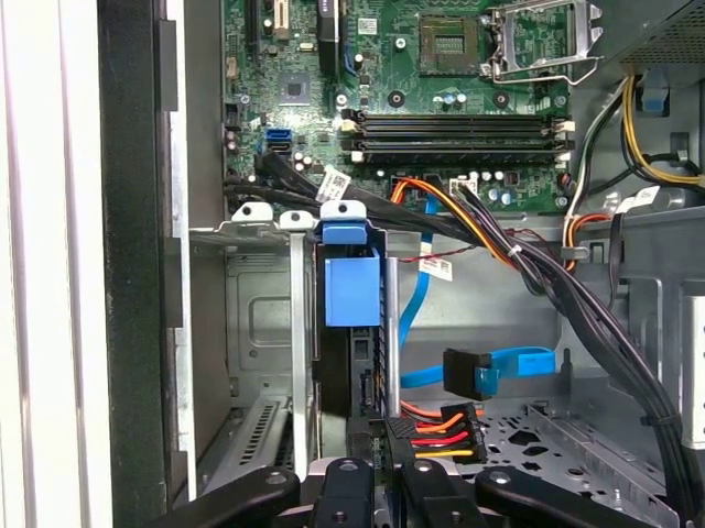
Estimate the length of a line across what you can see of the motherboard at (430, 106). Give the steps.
Actual size ≈ 24.5 cm
Opposite edges: (225, 106), (568, 106)
Apparent size = 568 − 225 = 343 px
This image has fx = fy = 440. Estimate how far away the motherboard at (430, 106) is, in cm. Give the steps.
Distance = focal length × actual size / apparent size = 440 × 24.5 / 343 = 31.4 cm
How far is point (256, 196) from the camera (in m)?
0.275
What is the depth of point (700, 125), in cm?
32.9
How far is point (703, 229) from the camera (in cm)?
20.3
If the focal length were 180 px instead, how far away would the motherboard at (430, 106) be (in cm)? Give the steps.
Distance = focal length × actual size / apparent size = 180 × 24.5 / 343 = 12.9 cm
